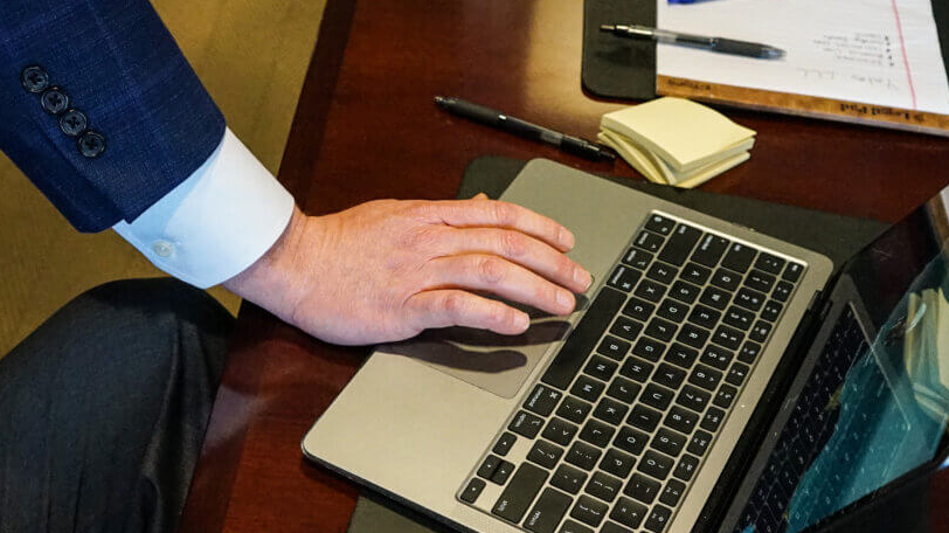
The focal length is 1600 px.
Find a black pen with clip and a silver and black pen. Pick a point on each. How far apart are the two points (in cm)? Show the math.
Black pen with clip: at (525, 129), depth ≈ 109.7 cm
Silver and black pen: at (697, 41), depth ≈ 116.5 cm
Difference in the image plane ≈ 14.9 cm
Depth difference = 116.5 − 109.7 = 6.8 cm
Distance = √(difference in the image plane² + depth difference²) = √(14.9² + 6.8²) = 16.4 cm
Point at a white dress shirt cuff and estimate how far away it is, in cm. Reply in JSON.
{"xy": [214, 217], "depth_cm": 98.4}
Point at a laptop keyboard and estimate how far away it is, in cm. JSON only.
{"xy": [637, 393], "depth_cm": 91.5}
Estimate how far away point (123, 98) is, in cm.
94.6
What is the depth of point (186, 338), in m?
1.046
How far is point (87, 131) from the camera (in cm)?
94.5
